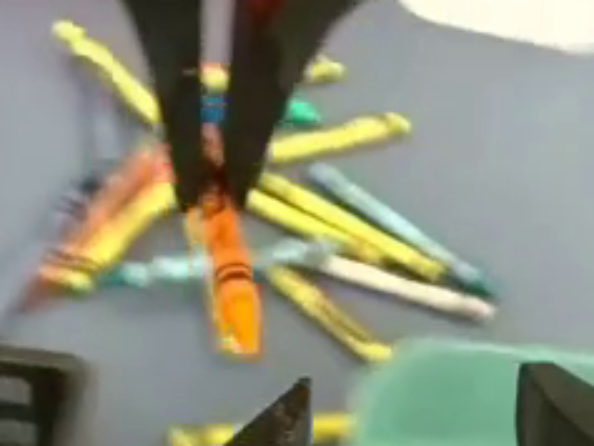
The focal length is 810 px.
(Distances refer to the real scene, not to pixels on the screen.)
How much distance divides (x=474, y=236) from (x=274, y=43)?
186 mm

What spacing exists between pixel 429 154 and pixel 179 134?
194 millimetres

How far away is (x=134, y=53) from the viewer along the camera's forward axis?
1.224 feet

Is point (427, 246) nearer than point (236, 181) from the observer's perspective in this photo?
No

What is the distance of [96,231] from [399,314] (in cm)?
12.0

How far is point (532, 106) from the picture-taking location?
39.5 centimetres

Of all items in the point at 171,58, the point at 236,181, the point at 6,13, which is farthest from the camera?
the point at 6,13

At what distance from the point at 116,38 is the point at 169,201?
101 millimetres

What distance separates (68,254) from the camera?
0.980 ft

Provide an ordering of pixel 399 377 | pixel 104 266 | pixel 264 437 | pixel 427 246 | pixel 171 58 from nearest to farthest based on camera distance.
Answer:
pixel 264 437 < pixel 171 58 < pixel 399 377 < pixel 104 266 < pixel 427 246

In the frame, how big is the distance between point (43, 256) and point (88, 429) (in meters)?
0.067

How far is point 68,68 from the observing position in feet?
1.185

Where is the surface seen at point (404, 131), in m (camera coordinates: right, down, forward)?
(0.049, -0.041, 0.370)

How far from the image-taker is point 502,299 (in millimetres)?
327

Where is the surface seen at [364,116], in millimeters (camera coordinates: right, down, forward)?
(31, -48, 373)

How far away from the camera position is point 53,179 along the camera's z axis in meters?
0.327

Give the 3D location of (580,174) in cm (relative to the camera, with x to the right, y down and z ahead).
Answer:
(13.2, -2.3, 37.5)

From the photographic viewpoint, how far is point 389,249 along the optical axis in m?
0.325

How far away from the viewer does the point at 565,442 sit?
0.268ft

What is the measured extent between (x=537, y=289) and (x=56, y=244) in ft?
0.631

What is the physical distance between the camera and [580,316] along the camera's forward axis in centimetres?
32.9

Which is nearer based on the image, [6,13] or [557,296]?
[557,296]

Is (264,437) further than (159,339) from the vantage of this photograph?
No
